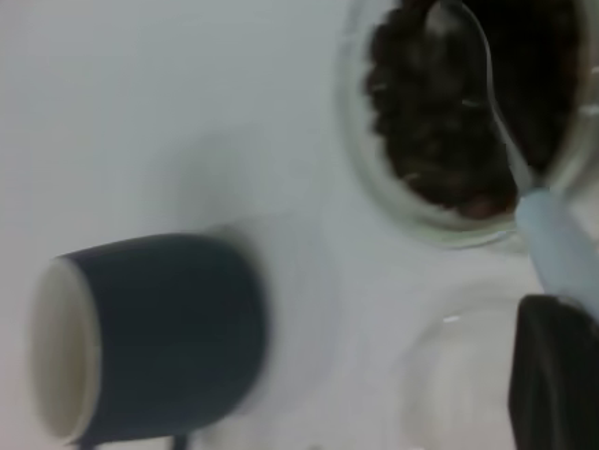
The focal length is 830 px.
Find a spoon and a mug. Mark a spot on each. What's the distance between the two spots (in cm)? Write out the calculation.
Spoon: at (553, 227), depth ≈ 15.5 cm
Mug: at (152, 330), depth ≈ 35.1 cm
Offset in the image plane ≈ 12.4 cm
Depth offset = 35.1 − 15.5 = 19.6 cm
Total distance = √(offset in the image plane² + depth offset²) = √(12.4² + 19.6²) = 23.2 cm
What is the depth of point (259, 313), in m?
0.389
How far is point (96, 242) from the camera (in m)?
0.539
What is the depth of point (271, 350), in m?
0.389
